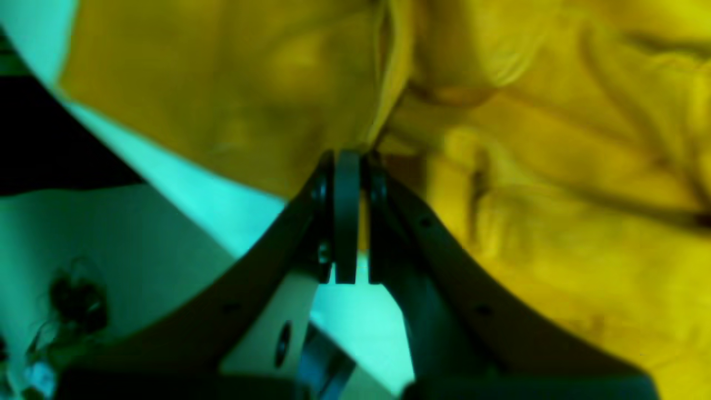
[INFO] the spot at pixel (109, 298) to the spot at pixel (93, 259) dist (m): 0.25
[INFO] the spot at pixel (143, 290) distance from viewpoint (m): 1.67
[INFO] the spot at pixel (100, 275) distance from the spot at pixel (142, 309) (m): 0.37
[INFO] Euclidean distance the spot at pixel (114, 269) to the spot at pixel (149, 253) (m): 0.36
[INFO] the spot at pixel (142, 309) distance from lens (m): 1.70
